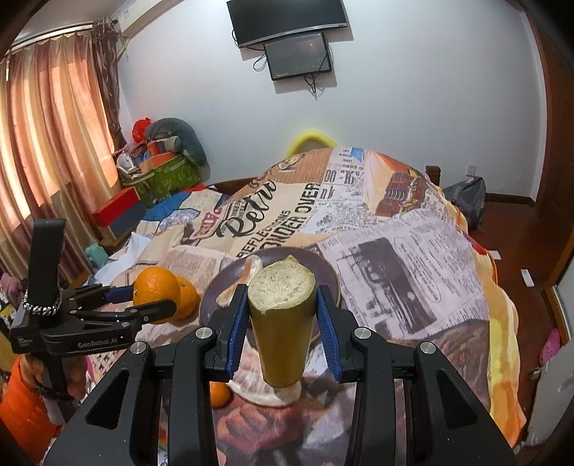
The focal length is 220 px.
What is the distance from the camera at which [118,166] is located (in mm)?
1478

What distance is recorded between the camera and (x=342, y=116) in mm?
1277

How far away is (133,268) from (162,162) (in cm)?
130.8

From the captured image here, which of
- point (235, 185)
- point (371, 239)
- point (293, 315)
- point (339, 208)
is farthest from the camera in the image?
point (235, 185)

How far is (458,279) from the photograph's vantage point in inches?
9.96

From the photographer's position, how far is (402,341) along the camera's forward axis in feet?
0.69

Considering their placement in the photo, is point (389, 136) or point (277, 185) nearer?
point (277, 185)

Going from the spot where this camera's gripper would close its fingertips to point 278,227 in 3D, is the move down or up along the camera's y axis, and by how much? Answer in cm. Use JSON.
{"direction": "up", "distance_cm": 6.0}

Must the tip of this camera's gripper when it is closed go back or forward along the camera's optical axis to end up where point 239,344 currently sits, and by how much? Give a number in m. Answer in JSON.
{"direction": "back", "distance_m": 0.049}

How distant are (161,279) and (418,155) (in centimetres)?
166.0

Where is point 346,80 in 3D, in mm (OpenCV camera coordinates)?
(421, -1009, 1114)

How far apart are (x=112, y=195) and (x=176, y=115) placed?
854mm

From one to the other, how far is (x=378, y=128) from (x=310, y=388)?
152.4cm

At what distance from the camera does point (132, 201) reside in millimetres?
1020

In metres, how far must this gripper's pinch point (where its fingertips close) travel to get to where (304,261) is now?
0.20

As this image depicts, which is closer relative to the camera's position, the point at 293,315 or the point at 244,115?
the point at 293,315

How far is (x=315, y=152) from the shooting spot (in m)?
0.70

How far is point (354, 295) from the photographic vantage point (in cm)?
27.1

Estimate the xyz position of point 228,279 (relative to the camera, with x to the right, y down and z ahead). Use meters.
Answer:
(-0.081, 0.064, 0.338)

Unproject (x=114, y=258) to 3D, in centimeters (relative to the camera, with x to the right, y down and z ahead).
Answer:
(-73.9, 9.0, 78.6)

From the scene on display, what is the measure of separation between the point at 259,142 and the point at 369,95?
858 millimetres

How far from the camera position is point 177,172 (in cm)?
155.3

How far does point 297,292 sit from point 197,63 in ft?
6.13

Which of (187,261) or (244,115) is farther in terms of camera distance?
(244,115)

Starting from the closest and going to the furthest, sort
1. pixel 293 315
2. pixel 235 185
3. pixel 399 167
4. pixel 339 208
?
pixel 293 315 → pixel 339 208 → pixel 399 167 → pixel 235 185

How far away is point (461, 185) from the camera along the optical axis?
3.450 feet

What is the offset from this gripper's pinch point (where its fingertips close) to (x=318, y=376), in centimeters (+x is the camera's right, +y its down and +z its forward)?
(3.7, 10.6, 6.5)
